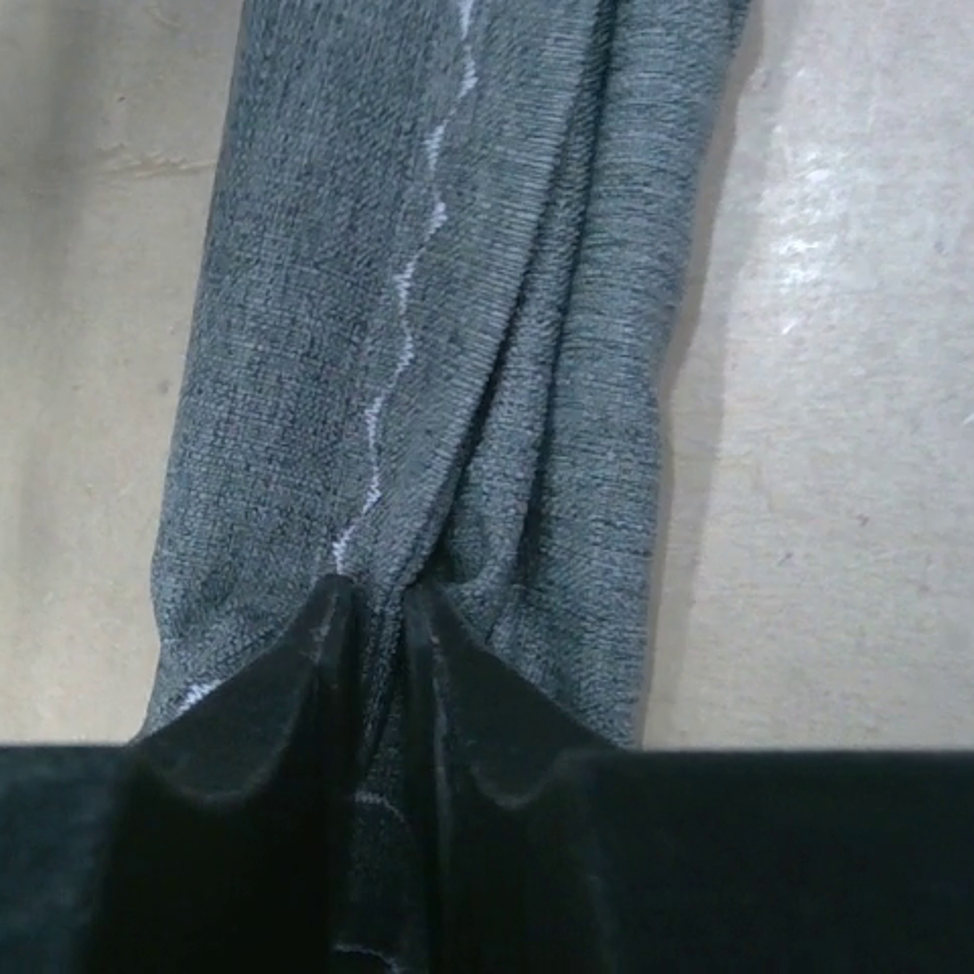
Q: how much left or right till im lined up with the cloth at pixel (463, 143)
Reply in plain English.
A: In the left-right direction, the cloth at pixel (463, 143) is displaced from the claw by 0.014 m right.
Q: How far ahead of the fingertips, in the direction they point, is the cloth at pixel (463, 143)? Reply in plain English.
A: The along-axis distance from the fingertips to the cloth at pixel (463, 143) works out to 0.048 m.
